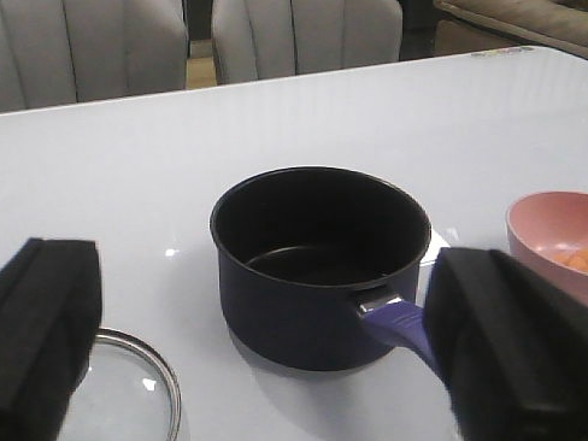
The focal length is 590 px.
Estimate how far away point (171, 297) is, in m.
0.51
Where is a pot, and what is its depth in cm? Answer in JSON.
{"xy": [322, 246], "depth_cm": 55.3}
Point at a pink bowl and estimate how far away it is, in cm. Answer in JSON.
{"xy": [550, 222], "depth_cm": 55.2}
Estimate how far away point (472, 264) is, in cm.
9.9
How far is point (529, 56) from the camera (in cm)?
109.7
